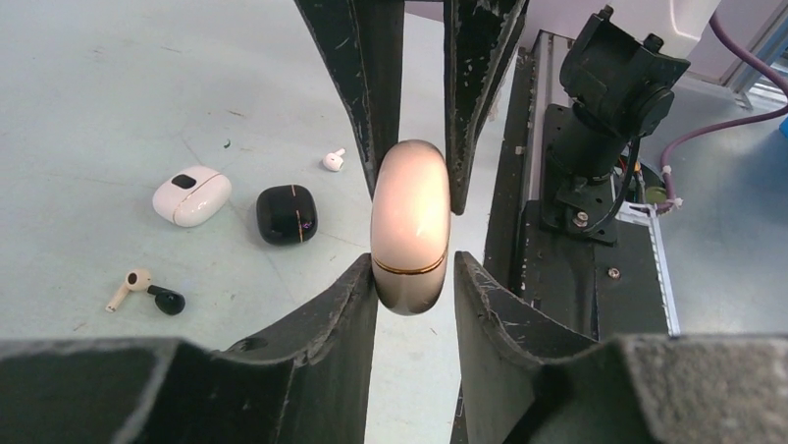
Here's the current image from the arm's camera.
the cream charging case at pixel (191, 195) offset left or right of the jaws - 16.7 centimetres to the left
fingertip-to-white earbud at pixel (136, 281) lateral offset - 18.3 centimetres to the left
depth of the white earbud at pixel (136, 281) - 27.5 centimetres
forward reach from the jaw tips to the cream charging case at pixel (191, 195) - 12.7 centimetres
